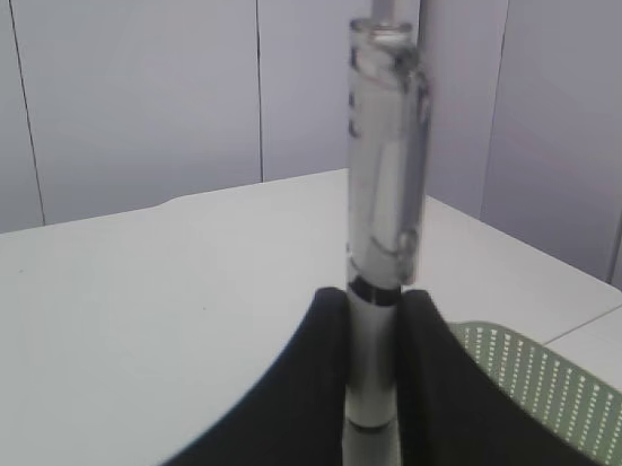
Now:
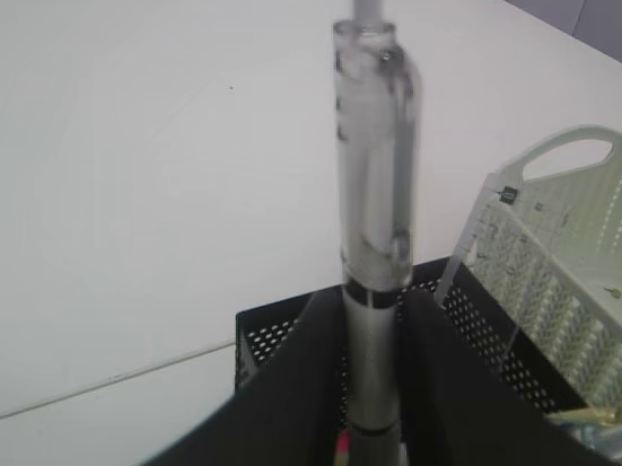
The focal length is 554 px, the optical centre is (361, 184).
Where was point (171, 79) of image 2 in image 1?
[159, 310]
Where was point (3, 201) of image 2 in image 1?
[53, 430]
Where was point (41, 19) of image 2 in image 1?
[57, 274]
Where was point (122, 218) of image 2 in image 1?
[136, 430]
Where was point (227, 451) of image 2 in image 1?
on the gripper
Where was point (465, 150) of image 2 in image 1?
hidden
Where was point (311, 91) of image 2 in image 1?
[265, 301]
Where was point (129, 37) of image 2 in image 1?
[125, 278]
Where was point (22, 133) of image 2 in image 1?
[57, 375]
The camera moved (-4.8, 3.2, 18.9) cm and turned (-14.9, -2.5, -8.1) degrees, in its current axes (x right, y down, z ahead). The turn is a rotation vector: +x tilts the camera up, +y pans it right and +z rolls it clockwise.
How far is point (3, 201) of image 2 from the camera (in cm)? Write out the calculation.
Match in image 1: (53, 430)
Lens distortion: small
Without the rotation = (53, 430) rotated by (14.9, 2.5, 8.1) degrees = (84, 230)
Disparity in x = 84 - 3 = 81 px
Pixels from centre = 84 - 361 = -277 px
Depth = (focal length * move right - pixels from centre * move ahead) / disparity = (554 * (-4.8) - (-277) * 18.9) / 81 = (-2659.2 - (-5235.3)) / 81 = 2576.1 / 81 = 31.8 cm
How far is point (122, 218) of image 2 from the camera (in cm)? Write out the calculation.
Match in image 1: (136, 430)
Lens distortion: small
Without the rotation = (136, 430) rotated by (14.9, 2.5, 8.1) degrees = (158, 241)
Disparity in x = 158 - 122 = 36 px
Pixels from centre = 158 - 361 = -203 px
Depth = (focal length * move right - pixels from centre * move ahead) / disparity = (554 * (-4.8) - (-203) * 18.9) / 36 = (-2659.2 - (-3836.7)) / 36 = 1177.5 / 36 = 32.7 cm
